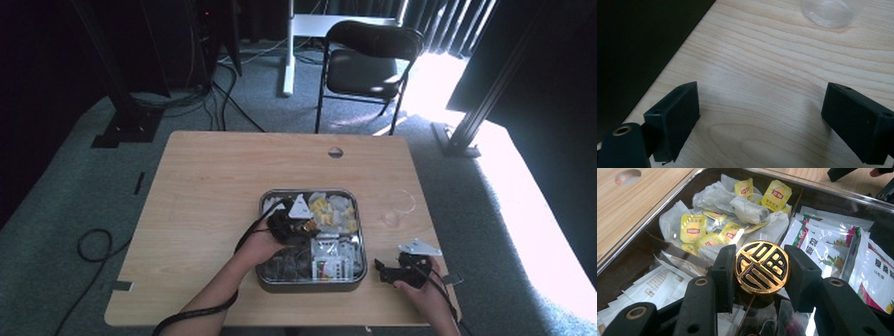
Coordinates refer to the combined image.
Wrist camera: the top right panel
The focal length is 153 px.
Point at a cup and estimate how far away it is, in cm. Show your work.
Location: (828, 12)
Edges: (803, 14), (857, 14)
Size in pixels = 857 − 803 = 54 px
Real size ≈ 5.2 cm
Depth = focal length × real size / size in pixels = 153 × 5.2 / 54 = 14.7 cm
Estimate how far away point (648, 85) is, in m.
0.107
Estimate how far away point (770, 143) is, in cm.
9.2
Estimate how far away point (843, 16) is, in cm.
14.3
